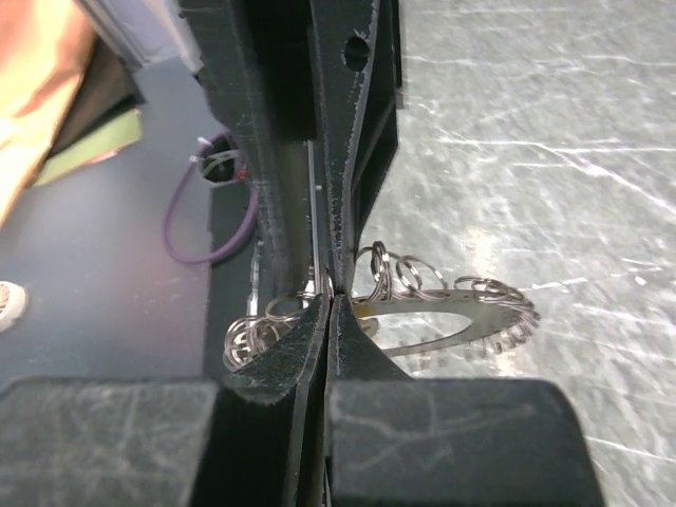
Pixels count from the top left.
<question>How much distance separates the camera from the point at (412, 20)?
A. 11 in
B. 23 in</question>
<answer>B. 23 in</answer>
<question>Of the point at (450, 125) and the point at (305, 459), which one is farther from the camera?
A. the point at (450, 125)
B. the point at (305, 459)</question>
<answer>A. the point at (450, 125)</answer>
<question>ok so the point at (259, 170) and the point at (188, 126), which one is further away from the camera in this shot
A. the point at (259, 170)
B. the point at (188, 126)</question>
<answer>B. the point at (188, 126)</answer>
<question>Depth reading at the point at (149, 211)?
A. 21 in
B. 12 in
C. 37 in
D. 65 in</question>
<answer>A. 21 in</answer>
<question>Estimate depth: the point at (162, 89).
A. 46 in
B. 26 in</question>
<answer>B. 26 in</answer>
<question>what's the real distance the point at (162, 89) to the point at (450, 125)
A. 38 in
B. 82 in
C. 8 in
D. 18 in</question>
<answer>D. 18 in</answer>
